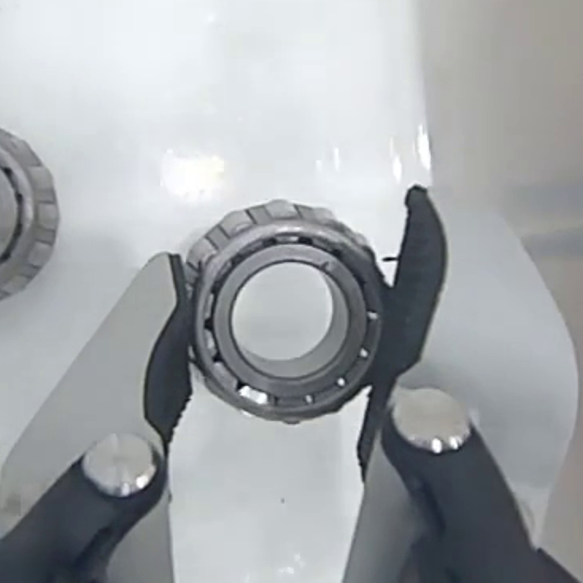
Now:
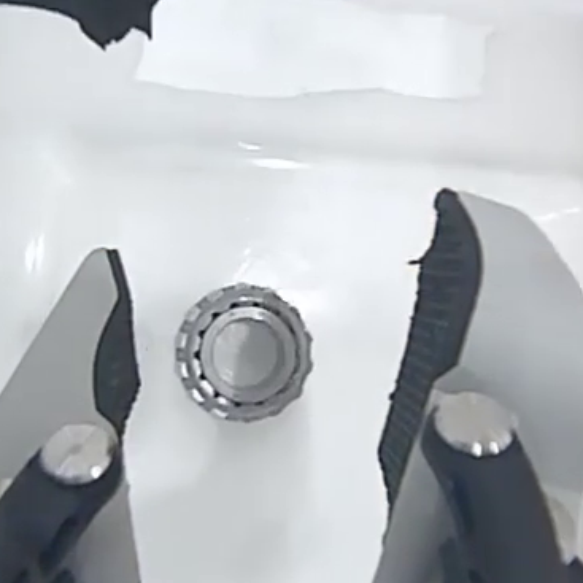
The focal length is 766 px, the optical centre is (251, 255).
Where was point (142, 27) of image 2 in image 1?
out of view
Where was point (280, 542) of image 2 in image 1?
hidden
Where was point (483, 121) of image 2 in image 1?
out of view
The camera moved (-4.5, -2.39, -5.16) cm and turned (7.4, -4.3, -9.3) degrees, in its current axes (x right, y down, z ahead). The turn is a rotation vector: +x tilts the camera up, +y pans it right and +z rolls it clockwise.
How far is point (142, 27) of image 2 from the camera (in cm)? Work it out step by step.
Same point in image 1: out of view, so can't triangulate
Depth by eye ≈ 14.7 cm
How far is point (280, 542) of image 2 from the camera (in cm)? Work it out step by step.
Same point in image 1: hidden, so can't triangulate
Depth by eye ≈ 21.4 cm
